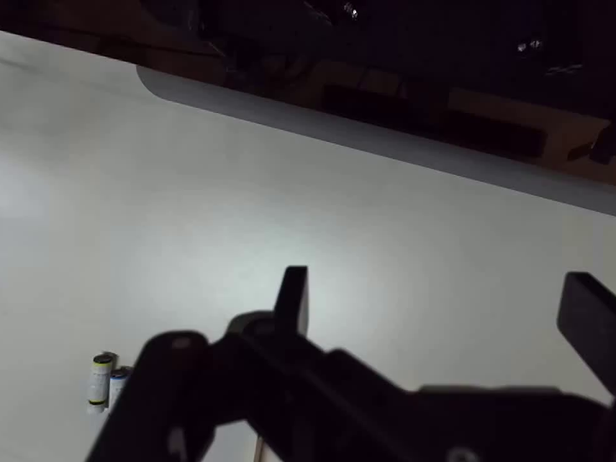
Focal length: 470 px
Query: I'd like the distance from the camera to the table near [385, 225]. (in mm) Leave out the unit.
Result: 575
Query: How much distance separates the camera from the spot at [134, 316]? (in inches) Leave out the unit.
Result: 26
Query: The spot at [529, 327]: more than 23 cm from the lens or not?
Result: Yes.
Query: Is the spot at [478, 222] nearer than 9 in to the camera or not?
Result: No.
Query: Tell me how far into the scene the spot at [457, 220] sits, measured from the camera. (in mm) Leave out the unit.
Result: 554
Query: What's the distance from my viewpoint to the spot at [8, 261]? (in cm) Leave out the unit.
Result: 71
